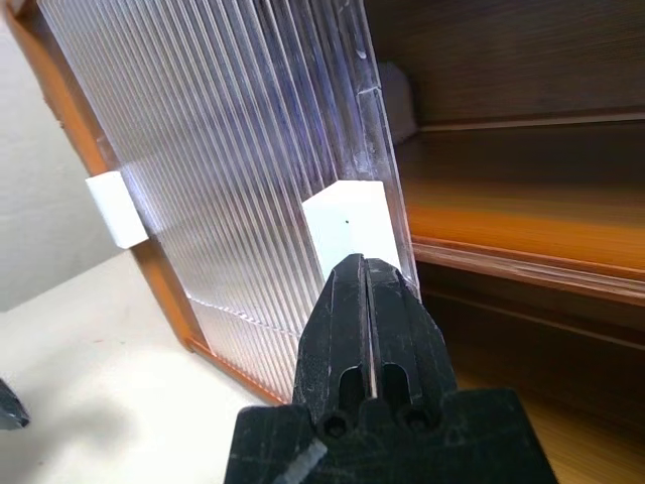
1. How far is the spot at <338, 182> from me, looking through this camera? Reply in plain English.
That's 12.6 centimeters.
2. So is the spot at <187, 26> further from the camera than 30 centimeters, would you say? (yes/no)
No
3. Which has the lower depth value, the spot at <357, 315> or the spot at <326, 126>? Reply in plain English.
Going with the spot at <357, 315>.
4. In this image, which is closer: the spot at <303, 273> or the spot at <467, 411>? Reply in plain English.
The spot at <467, 411>, it seems.
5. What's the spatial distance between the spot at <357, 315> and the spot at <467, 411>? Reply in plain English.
They're about 2.8 centimeters apart.
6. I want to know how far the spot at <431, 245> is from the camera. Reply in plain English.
The camera is 17.4 centimeters from the spot at <431, 245>.
